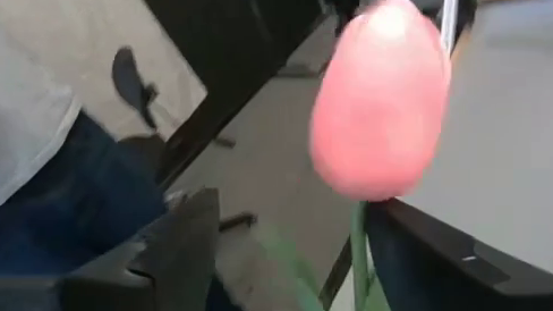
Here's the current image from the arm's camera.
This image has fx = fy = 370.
camera range to the person at column 0, row 137 - 46.9 cm
sensor-to-spot at column 18, row 246 distance - 52.8 cm
d(the spot at column 239, row 118, the person at column 0, row 137) - 199.8 cm
